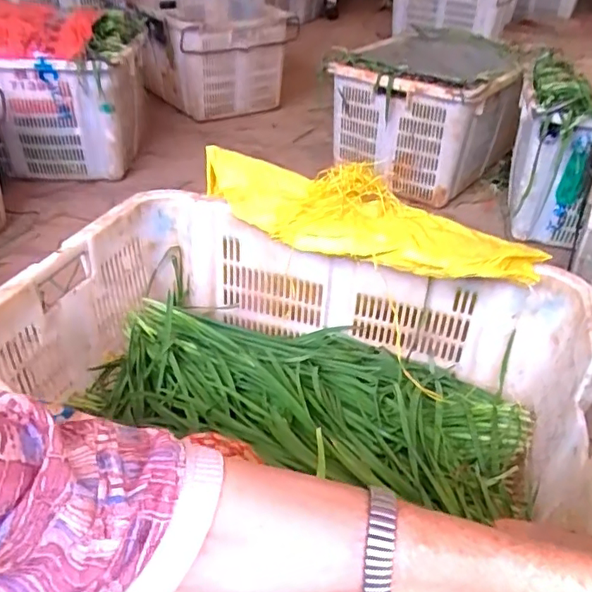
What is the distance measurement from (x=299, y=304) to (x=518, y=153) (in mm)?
832

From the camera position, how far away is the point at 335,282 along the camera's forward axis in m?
0.84

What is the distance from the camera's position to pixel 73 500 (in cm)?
21.2

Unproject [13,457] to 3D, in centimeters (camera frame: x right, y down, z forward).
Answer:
(-10.6, 6.0, 21.0)

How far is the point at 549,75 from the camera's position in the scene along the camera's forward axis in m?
1.43

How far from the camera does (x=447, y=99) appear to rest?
1.44m

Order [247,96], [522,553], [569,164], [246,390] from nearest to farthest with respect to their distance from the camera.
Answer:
[522,553] < [246,390] < [569,164] < [247,96]

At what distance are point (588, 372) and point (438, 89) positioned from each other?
1.01 metres

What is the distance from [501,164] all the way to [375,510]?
1717mm

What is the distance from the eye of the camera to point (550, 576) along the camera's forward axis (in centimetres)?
24.8

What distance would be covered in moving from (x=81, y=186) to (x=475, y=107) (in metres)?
1.20

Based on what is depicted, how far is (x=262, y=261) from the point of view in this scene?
0.87 metres

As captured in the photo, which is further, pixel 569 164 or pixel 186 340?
pixel 569 164

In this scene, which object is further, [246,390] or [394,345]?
[394,345]

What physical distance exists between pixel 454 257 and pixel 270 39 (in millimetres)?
1513

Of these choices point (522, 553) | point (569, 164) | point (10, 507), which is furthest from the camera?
point (569, 164)

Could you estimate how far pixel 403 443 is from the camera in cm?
70.9

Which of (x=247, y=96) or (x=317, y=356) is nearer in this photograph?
(x=317, y=356)

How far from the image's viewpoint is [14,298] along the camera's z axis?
67.9cm

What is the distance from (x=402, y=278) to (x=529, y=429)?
268mm

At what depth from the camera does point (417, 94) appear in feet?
4.71

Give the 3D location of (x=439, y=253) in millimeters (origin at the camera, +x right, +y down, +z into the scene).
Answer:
(179, -53, 702)

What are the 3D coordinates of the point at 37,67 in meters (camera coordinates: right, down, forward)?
(-0.794, -0.701, 1.722)
